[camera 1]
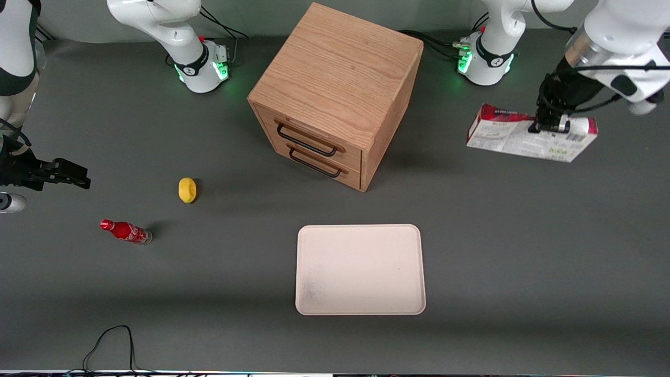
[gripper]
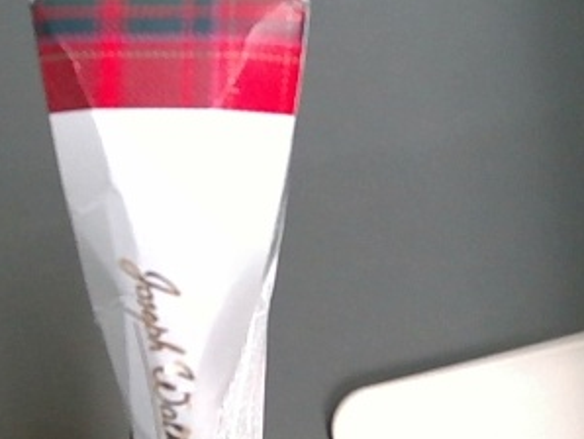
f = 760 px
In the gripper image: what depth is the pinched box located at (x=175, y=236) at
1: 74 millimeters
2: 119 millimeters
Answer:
2
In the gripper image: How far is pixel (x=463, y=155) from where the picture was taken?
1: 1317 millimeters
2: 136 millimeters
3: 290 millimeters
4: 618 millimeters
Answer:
4
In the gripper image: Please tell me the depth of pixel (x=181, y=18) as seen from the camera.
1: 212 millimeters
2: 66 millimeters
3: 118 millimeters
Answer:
3
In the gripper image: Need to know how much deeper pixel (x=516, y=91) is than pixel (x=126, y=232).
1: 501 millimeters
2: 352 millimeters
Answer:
1
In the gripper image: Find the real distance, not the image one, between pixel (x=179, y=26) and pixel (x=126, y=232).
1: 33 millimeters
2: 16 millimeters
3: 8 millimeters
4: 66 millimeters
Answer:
1
